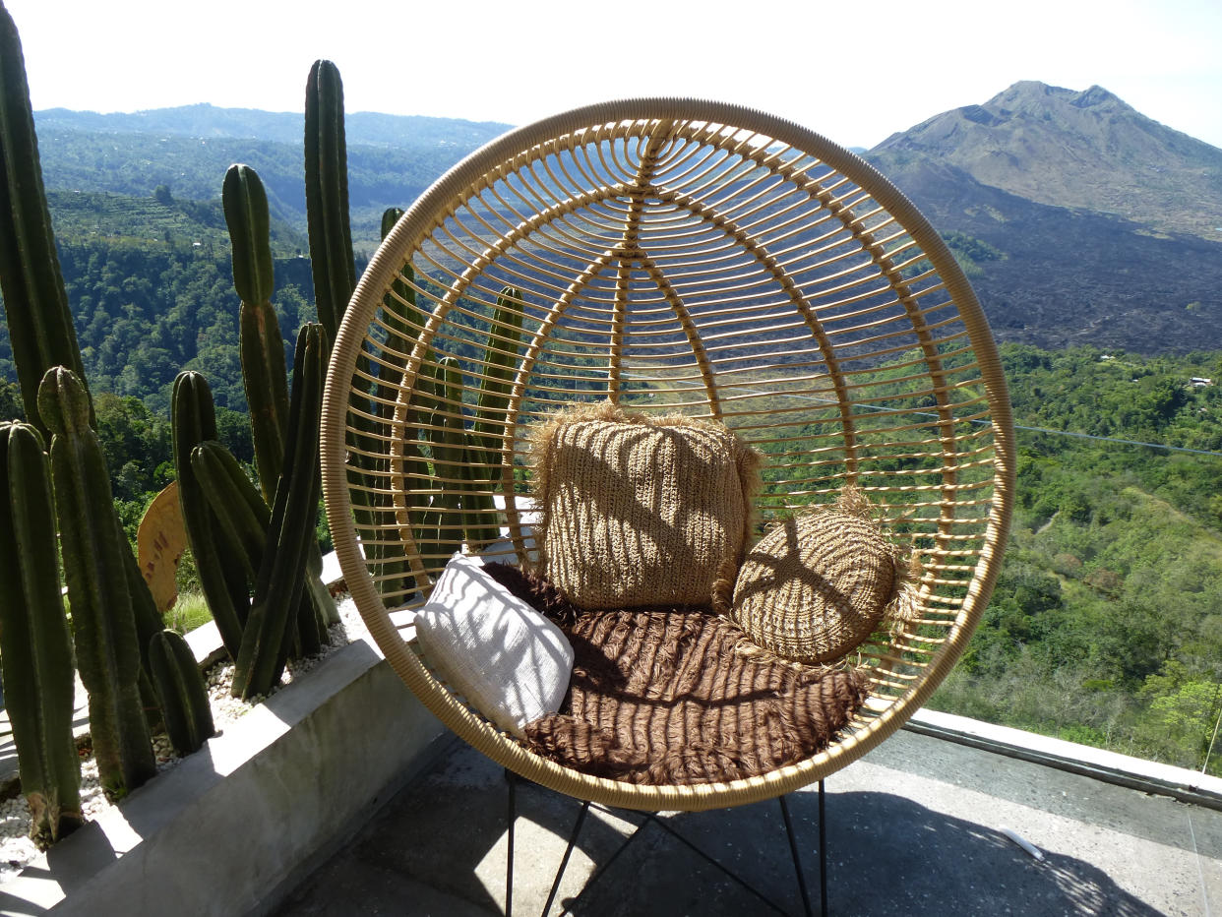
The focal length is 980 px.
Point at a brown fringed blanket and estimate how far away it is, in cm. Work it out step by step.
Position in the image: (677, 696)
Opposite edges: (486, 568), (838, 729)
Apparent size = √((838 − 486)² + (729 − 568)²) = 387 px
Real size ≈ 60.3 cm
Distance from the camera = focal length × real size ÷ apparent size = 980 × 60.3 ÷ 387 = 152.7 cm
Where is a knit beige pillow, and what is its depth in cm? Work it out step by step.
Position in the image: (640, 508)
Opposite edges: (531, 478), (744, 532)
Apparent size = √((744 − 531)² + (532 − 478)²) = 220 px
Real size ≈ 40.9 cm
Distance from the camera = focal length × real size ÷ apparent size = 980 × 40.9 ÷ 220 = 182.2 cm
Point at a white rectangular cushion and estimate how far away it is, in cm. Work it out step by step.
Position in the image: (494, 646)
Opposite edges: (437, 582), (551, 711)
Apparent size = √((551 − 437)² + (711 − 582)²) = 172 px
Real size ≈ 26.7 cm
Distance from the camera = focal length × real size ÷ apparent size = 980 × 26.7 ÷ 172 = 152.1 cm
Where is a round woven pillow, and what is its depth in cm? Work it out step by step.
Position in the image: (817, 585)
Opposite edges: (743, 630), (887, 543)
Apparent size = √((887 − 743)² + (630 − 543)²) = 168 px
Real size ≈ 28.9 cm
Distance from the camera = focal length × real size ÷ apparent size = 980 × 28.9 ÷ 168 = 168.6 cm
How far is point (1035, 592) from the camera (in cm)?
204.6
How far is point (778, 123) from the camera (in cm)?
145.4
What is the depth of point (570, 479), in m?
1.85
